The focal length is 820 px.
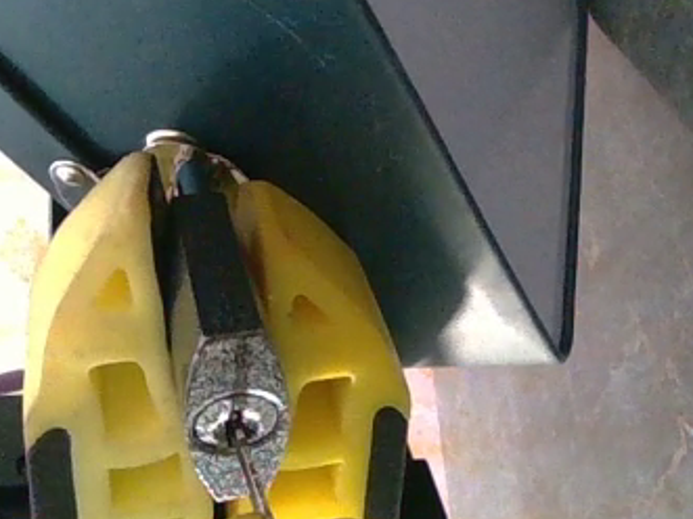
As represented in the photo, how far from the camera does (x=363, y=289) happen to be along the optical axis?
124mm

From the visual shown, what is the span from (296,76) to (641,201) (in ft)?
0.46

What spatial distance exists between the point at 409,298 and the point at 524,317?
0.066 ft

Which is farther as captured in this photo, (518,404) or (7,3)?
(518,404)

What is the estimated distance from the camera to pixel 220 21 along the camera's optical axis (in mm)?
100

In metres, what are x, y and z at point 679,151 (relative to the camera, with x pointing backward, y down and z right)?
(-0.193, -0.025, 0.078)

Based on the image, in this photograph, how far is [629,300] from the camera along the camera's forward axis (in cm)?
23.4

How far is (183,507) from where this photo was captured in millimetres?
117

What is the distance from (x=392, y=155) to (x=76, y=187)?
5.4 centimetres

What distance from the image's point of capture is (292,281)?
110 mm

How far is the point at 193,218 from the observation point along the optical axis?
105 mm

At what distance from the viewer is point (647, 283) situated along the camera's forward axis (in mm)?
220

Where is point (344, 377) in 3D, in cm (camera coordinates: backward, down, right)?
(-11.8, 1.7, 0.0)

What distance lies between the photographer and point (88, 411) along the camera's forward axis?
4.28 inches

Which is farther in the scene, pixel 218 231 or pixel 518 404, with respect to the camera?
pixel 518 404

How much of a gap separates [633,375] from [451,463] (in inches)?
15.07

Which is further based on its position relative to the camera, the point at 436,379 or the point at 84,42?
the point at 436,379

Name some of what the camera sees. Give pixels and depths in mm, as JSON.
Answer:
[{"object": "thin silvery key", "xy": [258, 494], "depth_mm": 102}, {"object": "small dark grey padlock", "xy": [235, 384], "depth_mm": 96}]
